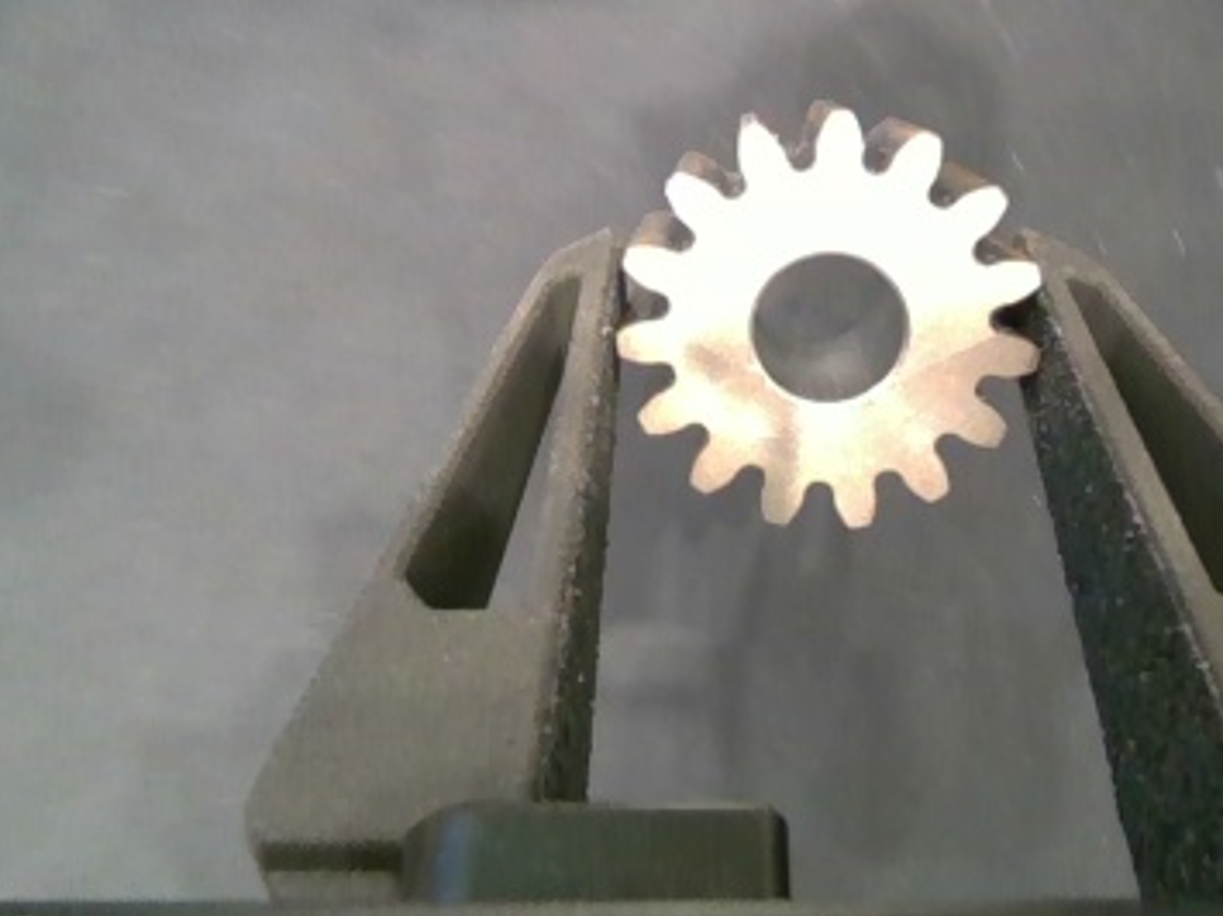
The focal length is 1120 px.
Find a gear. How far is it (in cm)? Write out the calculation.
Position in the image: (828, 208)
Edge pixels: (639, 232), (976, 383)
Size in pixels = √((976 − 639)² + (383 − 232)²) = 369 px
Actual size ≈ 3.7 cm
Distance = focal length × actual size ÷ size in pixels = 1120 × 3.7 ÷ 369 = 11.2 cm
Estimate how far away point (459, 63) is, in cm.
19.5
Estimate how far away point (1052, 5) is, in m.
0.181
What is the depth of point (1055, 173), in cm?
18.5
